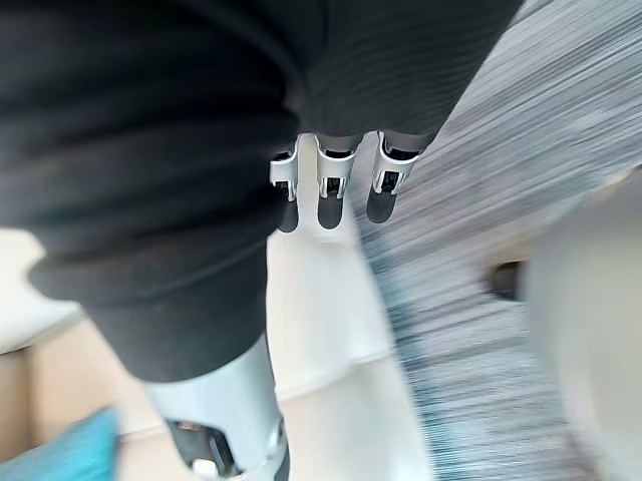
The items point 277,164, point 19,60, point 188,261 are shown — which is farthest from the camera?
point 277,164

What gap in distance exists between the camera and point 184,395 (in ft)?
0.214

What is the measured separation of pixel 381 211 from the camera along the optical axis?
0.559 feet

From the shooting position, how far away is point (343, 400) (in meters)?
0.347

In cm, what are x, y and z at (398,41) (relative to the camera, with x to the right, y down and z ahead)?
(1.7, -4.3, 6.2)

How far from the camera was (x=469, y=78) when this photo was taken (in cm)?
7.8

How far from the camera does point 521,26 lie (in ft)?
1.663

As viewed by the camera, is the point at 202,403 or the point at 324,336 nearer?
the point at 202,403

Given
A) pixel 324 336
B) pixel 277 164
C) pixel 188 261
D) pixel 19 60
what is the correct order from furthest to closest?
pixel 324 336 > pixel 277 164 > pixel 188 261 > pixel 19 60

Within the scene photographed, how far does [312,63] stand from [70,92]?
0.141 ft

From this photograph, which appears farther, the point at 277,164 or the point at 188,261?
the point at 277,164

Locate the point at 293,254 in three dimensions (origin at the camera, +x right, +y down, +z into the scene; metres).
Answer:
(-0.025, 0.001, 0.381)

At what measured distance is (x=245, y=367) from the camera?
0.232ft

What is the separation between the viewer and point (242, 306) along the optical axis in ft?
0.222

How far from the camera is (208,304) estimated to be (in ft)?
0.205

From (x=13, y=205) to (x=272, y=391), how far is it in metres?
0.066

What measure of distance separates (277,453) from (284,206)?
6.7cm

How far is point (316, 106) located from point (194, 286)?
0.173ft

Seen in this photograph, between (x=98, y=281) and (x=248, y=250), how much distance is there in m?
0.027

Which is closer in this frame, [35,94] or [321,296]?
[35,94]

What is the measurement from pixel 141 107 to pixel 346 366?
0.371 m

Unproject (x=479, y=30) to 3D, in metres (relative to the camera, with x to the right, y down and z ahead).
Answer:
(0.035, -0.047, 0.063)

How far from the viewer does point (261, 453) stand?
79 mm
